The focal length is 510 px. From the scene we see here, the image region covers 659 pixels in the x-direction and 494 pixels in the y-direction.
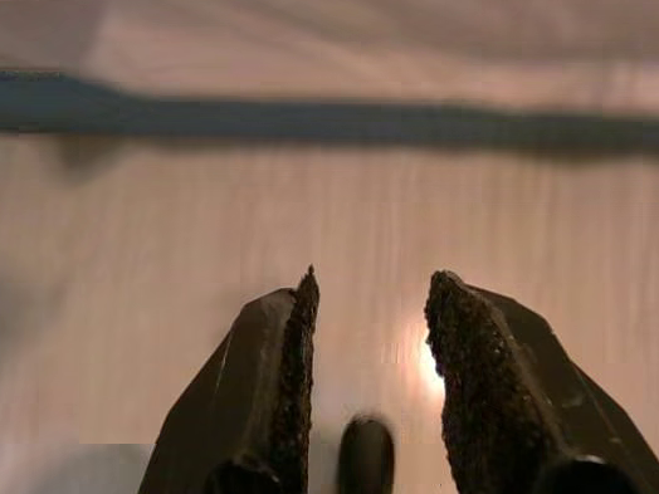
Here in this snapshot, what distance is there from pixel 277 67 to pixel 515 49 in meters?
0.203

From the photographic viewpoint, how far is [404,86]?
18.52 inches

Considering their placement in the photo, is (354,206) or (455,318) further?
(354,206)

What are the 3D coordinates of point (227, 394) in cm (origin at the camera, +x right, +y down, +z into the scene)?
(-1.4, 2.0, 6.8)

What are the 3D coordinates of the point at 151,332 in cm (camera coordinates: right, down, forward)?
(-25.7, 12.4, 72.8)

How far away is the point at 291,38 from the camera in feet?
1.395

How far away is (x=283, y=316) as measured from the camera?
0.081 metres

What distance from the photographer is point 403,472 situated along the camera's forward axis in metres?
0.623

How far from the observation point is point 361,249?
70.1 cm

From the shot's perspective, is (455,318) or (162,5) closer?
(455,318)

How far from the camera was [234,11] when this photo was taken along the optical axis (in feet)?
1.321

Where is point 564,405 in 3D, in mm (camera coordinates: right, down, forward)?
(29, 20, 64)

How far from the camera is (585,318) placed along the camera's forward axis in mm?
634

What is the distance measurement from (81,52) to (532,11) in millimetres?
383

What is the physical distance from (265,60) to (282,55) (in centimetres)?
1.7

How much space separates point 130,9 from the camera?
40.8 cm

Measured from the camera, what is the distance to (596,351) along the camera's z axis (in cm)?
62.3

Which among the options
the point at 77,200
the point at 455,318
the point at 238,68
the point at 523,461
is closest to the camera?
the point at 523,461

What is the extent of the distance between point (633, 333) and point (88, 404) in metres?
0.729

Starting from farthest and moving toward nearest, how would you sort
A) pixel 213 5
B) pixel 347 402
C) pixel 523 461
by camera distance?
pixel 347 402
pixel 213 5
pixel 523 461

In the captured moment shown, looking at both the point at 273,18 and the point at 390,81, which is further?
the point at 390,81

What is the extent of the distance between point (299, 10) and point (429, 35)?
0.105 m

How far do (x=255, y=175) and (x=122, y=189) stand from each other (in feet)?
0.776
